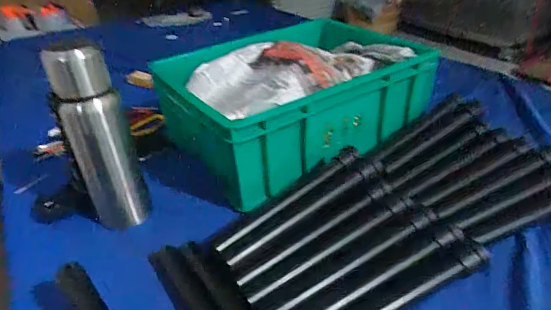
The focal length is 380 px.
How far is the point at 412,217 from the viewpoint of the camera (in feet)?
1.567

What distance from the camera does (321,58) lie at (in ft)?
2.027

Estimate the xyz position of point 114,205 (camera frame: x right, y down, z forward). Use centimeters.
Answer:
(-21.7, 6.7, 51.2)

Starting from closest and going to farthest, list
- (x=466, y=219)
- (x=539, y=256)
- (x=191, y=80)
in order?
(x=539, y=256) < (x=466, y=219) < (x=191, y=80)

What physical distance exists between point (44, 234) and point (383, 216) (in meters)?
0.464

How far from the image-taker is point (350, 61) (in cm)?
62.8

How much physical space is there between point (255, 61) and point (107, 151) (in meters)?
0.326

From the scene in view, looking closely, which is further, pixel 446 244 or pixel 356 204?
pixel 356 204

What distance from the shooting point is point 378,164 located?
1.768ft

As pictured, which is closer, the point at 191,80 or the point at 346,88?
the point at 346,88

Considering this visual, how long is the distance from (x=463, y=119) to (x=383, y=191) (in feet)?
0.713

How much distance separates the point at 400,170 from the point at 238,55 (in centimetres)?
35.0

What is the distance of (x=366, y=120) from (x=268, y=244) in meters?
0.268

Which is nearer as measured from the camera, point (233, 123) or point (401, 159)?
point (233, 123)

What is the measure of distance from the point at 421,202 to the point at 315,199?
141 mm

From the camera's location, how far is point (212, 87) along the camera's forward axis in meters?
0.664

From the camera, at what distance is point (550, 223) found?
0.459m

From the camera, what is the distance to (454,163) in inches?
22.17

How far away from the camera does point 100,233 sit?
1.735 feet

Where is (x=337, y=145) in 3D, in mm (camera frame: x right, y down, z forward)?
(96, -15, 590)

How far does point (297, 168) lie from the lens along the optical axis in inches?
22.10

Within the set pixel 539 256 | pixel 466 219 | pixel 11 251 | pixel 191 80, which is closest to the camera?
pixel 539 256

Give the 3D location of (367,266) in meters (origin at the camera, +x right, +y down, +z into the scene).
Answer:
(0.102, 0.124, 0.422)
